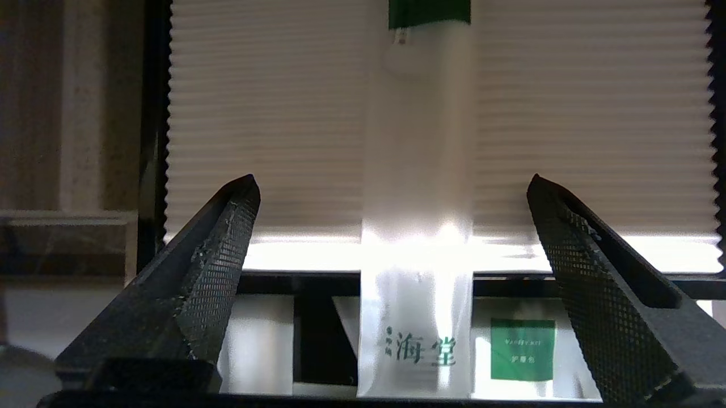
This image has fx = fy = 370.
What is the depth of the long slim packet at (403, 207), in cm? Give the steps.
Actual size ≈ 3.6 cm
Opposite edges: (363, 207), (472, 209)
Size in the image = √((472 - 363)² + (209 - 207)²) = 109 px
Depth = focal length · actual size / size in the image = 370 · 3.6 / 109 = 12.2 cm
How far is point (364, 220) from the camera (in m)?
0.124
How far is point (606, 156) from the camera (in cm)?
12.9
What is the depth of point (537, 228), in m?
0.115
